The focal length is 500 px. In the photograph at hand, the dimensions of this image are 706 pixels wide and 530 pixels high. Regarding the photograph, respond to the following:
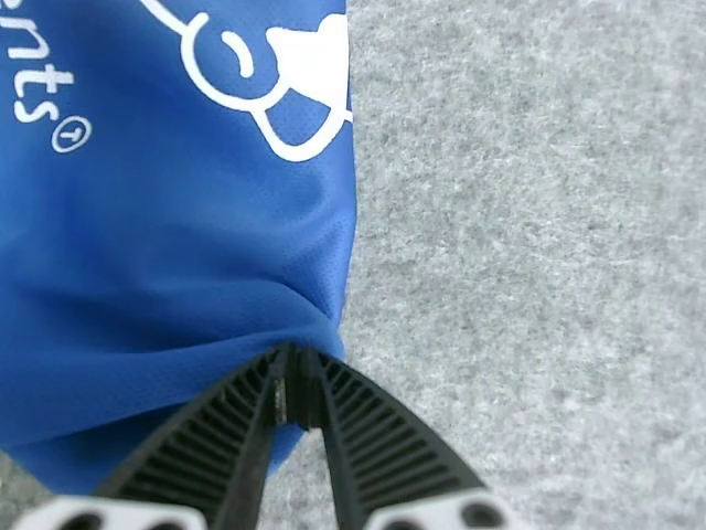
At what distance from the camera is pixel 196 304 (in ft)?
0.426

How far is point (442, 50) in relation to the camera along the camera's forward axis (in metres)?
0.163

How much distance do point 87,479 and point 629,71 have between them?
7.68 inches

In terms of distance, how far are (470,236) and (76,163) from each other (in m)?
0.113

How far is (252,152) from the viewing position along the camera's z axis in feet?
0.428

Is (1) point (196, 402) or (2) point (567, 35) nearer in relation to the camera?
(1) point (196, 402)

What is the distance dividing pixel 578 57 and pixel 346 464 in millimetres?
143

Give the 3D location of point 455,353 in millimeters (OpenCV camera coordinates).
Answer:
(33, 29, 152)

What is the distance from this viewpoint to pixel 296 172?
0.132m

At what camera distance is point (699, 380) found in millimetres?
147

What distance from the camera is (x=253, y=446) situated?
0.095 meters

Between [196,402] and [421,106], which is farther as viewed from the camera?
[421,106]

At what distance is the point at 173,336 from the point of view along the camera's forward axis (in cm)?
13.1

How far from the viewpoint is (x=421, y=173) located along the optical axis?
0.522 feet

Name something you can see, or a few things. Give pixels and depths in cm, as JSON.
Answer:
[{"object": "blue shirt", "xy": [167, 221], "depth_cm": 12.9}]

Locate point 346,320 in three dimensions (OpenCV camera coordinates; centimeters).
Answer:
(0.0, 1.9, 15.5)

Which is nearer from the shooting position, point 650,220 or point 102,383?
point 102,383

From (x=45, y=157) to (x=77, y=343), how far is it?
4.9 centimetres
